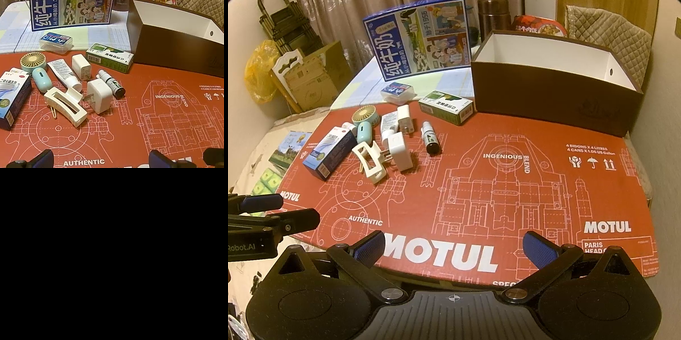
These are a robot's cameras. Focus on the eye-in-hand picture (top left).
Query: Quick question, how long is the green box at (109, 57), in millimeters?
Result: 119
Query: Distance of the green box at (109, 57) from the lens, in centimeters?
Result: 44.4
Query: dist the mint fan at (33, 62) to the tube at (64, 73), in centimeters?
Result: 7.8
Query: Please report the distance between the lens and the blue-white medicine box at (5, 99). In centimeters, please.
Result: 30.9
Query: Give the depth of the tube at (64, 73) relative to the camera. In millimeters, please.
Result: 410
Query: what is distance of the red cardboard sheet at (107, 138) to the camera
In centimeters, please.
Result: 33.0
